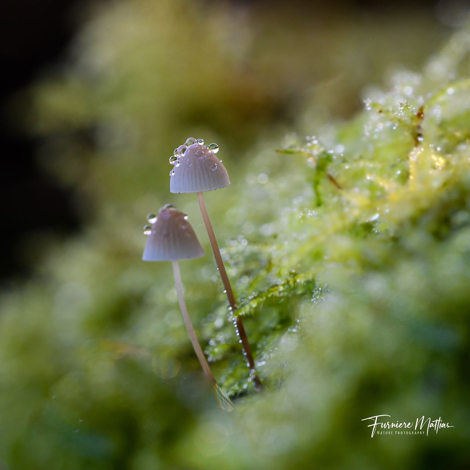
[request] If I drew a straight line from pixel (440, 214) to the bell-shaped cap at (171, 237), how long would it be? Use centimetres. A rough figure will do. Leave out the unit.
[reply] 4
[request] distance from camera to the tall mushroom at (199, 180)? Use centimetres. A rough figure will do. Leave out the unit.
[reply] 8
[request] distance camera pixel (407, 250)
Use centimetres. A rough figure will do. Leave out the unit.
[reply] 8
